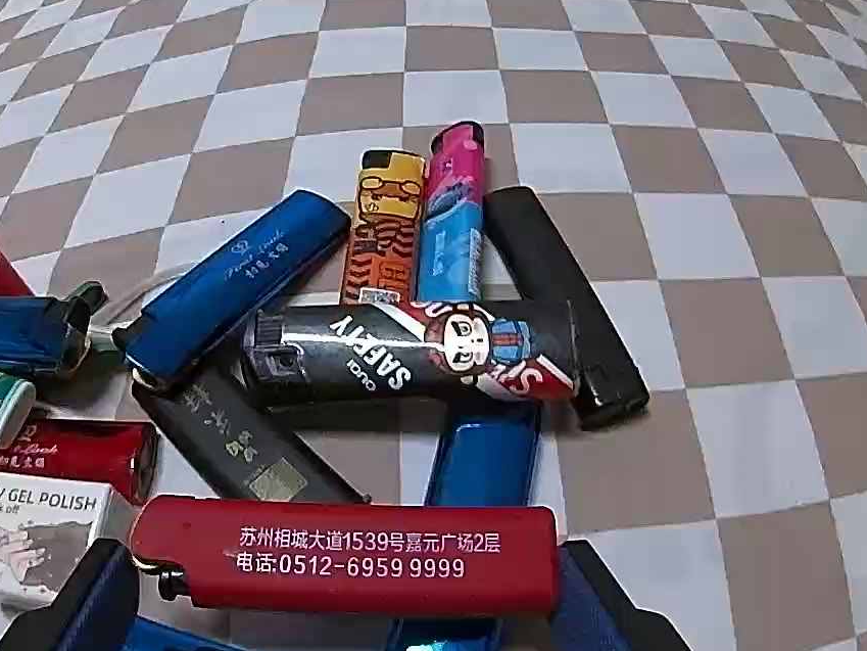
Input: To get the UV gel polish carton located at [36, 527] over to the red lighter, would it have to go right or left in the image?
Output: Right
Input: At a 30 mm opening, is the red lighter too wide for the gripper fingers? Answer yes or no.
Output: No
